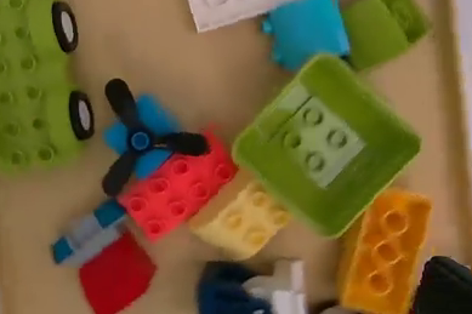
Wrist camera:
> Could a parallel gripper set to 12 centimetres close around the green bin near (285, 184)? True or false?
True
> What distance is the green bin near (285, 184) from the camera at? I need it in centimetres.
23.1 centimetres
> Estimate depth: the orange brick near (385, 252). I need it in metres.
0.244 metres
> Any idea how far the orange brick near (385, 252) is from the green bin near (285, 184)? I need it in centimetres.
6.8 centimetres
